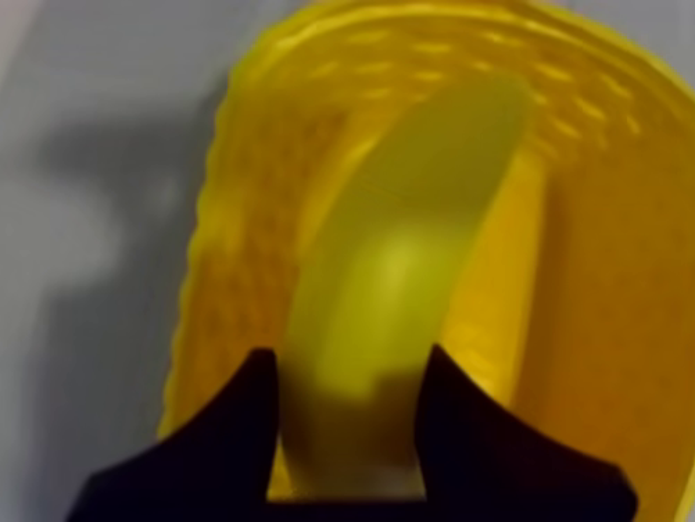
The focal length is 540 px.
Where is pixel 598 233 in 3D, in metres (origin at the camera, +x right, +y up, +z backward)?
(0.117, 0.013, -0.231)

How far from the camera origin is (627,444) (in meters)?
0.186

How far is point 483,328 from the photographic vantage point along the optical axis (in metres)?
0.258

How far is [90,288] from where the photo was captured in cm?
27.1

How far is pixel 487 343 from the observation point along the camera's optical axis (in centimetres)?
25.7

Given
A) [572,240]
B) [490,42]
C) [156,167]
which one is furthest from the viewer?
[156,167]

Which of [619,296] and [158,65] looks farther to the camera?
[158,65]

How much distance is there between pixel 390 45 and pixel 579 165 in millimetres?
113

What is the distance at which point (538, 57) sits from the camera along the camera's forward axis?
0.197 m

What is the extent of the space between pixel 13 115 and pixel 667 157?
354 mm

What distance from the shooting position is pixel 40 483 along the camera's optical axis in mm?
262

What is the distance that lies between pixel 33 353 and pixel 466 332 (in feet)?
0.788

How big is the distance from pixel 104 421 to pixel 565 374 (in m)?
0.241

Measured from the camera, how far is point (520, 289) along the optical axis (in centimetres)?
25.9

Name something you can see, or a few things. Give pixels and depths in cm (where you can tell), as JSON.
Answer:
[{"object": "yellow basket", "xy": [649, 306], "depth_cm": 19.1}, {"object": "banana", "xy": [407, 236]}]

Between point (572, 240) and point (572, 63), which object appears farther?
point (572, 240)

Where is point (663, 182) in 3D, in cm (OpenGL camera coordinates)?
(12.7, 3.2, -18.7)

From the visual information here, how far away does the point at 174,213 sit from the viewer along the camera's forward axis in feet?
0.898
